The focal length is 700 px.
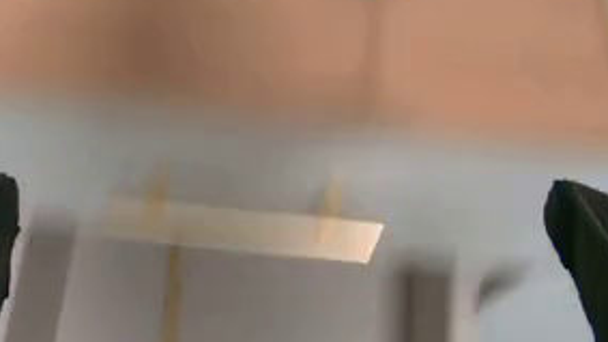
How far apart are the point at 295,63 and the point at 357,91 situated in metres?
0.026

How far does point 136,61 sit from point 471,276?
1.117 ft

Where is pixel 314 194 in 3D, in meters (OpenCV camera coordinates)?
(0.005, 0.013, 0.371)

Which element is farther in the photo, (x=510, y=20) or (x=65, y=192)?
(x=65, y=192)

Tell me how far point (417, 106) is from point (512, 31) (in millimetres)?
53

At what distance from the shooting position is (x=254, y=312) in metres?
0.625

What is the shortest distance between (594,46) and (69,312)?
482mm

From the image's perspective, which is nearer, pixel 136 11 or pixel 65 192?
pixel 136 11

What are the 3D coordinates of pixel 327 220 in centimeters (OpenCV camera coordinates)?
(1.2, 2.8, 39.1)

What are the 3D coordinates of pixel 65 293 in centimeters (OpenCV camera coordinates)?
(-21.4, 11.0, 60.6)

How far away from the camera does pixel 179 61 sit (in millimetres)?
264

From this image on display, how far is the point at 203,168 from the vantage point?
34.7cm

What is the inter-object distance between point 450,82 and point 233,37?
0.084 m

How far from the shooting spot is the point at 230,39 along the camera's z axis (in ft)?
0.889

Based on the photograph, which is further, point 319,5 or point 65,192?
point 65,192

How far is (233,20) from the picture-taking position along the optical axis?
0.275 meters

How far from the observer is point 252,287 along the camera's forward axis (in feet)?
2.081

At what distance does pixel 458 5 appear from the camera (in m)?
0.289

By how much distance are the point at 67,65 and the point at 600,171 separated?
0.779 ft

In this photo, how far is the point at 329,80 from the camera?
26.8cm

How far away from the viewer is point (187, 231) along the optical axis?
1.248 ft
